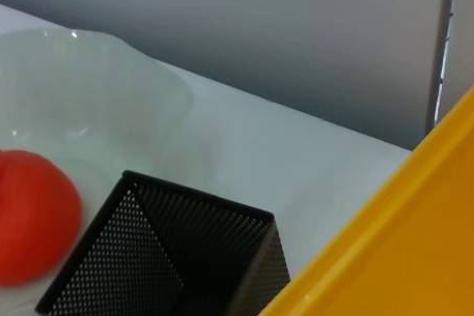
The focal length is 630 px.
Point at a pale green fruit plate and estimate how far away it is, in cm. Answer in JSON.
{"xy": [79, 80], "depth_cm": 40.8}
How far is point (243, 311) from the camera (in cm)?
25.1
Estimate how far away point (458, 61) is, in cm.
38.7
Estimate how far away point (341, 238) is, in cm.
23.6
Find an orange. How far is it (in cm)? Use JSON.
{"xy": [22, 229], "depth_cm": 34.2}
